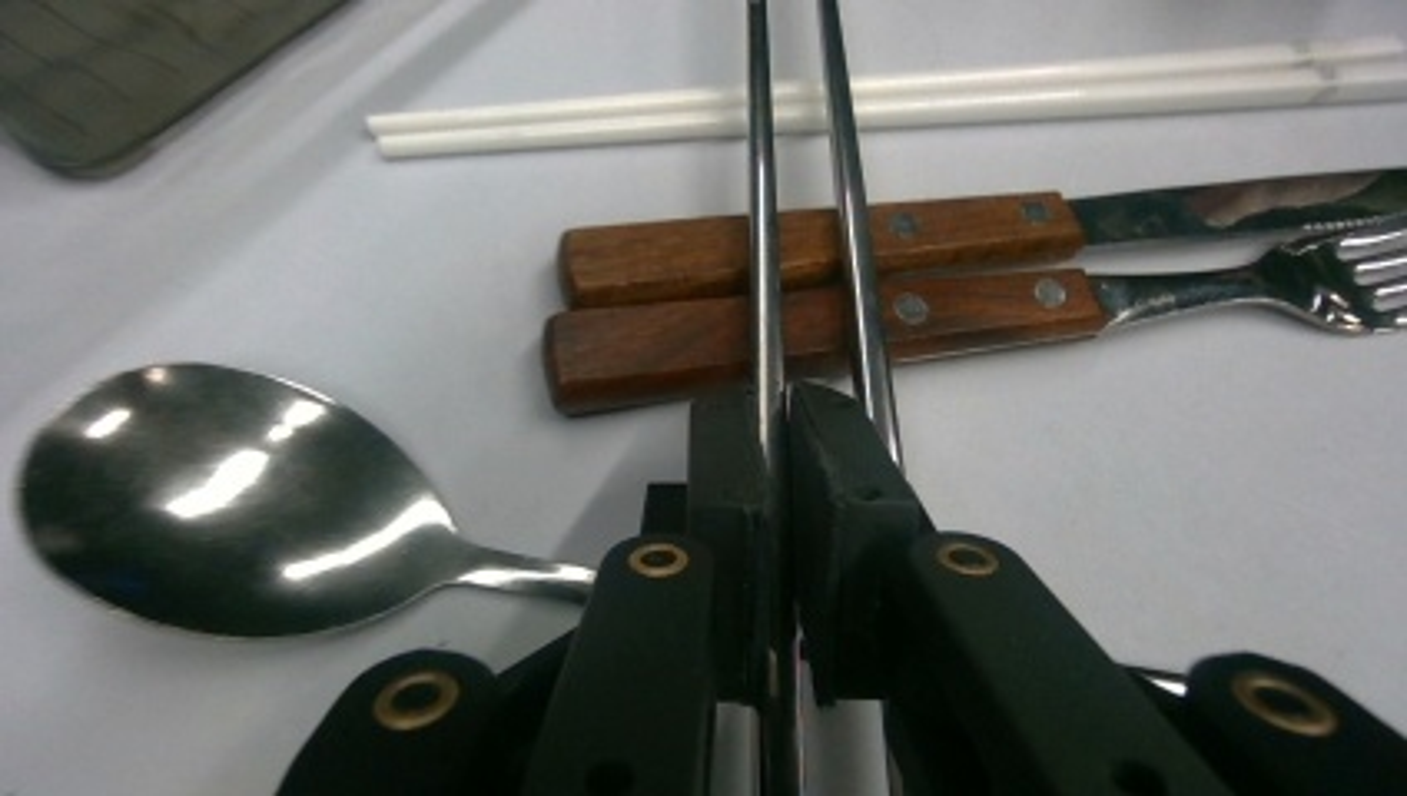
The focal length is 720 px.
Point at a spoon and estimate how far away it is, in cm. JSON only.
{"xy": [230, 509], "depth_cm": 9.5}
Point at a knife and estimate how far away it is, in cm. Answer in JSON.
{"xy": [662, 260], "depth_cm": 12.3}
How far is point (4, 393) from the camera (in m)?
0.115
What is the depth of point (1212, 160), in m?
0.164
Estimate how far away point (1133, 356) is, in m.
0.138
